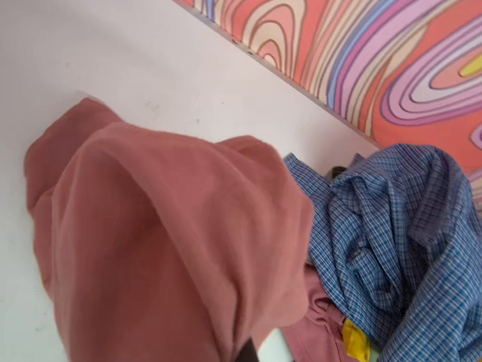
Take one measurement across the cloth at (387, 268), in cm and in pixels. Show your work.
Physical size ≈ 21.7 cm
Endpoints: (333, 302), (476, 213)
Size in pixels = √((476 − 333)² + (302 − 213)²) = 168 px
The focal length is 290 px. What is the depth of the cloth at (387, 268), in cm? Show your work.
Distance from the camera = focal length × physical size / size in pixels = 290 × 21.7 / 168 = 37.5 cm
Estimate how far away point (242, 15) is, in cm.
47.9
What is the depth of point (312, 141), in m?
0.510
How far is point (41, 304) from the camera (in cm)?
24.9
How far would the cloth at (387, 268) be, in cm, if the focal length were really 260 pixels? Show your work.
Distance from the camera = focal length × physical size / size in pixels = 260 × 21.7 / 168 = 33.6 cm
